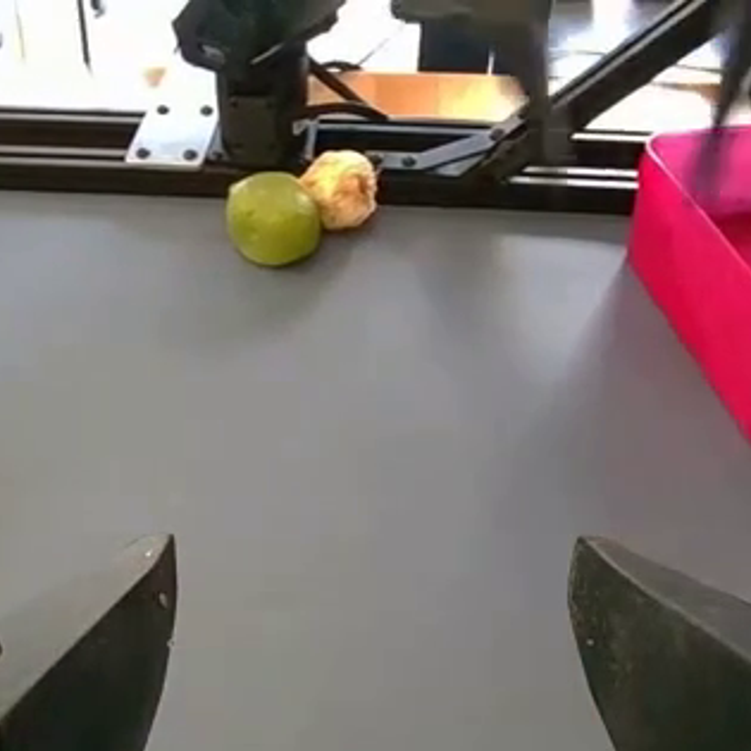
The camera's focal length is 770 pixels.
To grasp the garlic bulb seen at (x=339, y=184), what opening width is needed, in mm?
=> Probably around 41 mm.
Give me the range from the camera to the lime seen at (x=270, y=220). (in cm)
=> Roughly 42.6 cm.
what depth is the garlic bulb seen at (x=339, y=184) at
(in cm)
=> Somewhere near 43.9 cm.
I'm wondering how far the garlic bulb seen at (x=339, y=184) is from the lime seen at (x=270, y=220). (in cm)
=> Looks like 4.7 cm.
